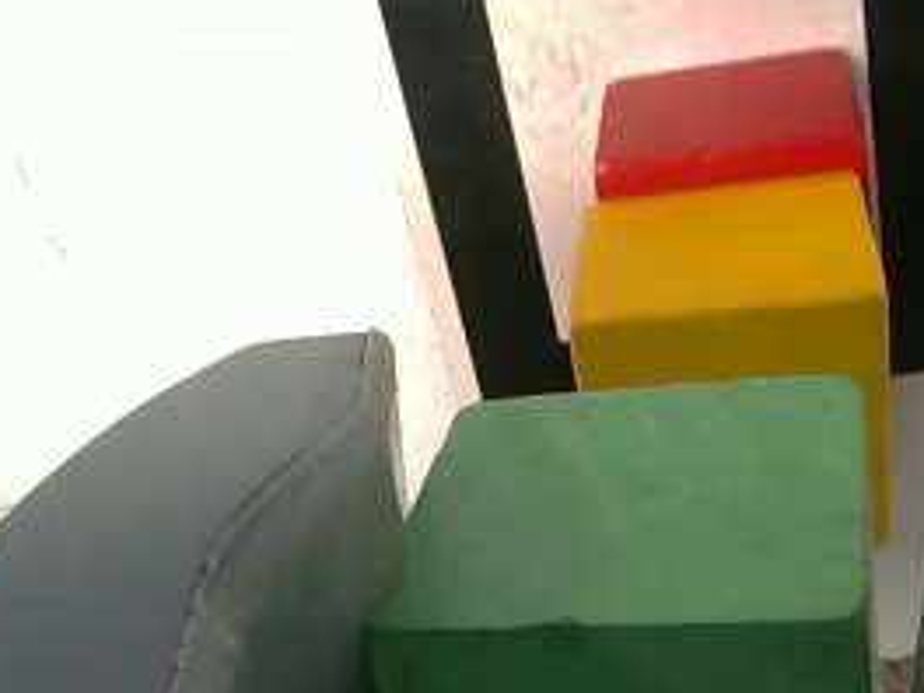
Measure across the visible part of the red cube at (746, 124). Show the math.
Physical span: about 4.2 cm
Edges: (600, 124), (866, 124)
Span in pixels = 866 - 600 = 266 px
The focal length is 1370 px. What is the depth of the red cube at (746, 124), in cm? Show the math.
Depth = focal length * physical span / span in pixels = 1370 * 4.2 / 266 = 21.6 cm
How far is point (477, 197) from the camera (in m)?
0.26
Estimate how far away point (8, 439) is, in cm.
30.6
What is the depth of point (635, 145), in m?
0.21
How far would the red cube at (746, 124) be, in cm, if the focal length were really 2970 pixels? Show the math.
Depth = focal length * physical span / span in pixels = 2970 * 4.2 / 266 = 46.9 cm
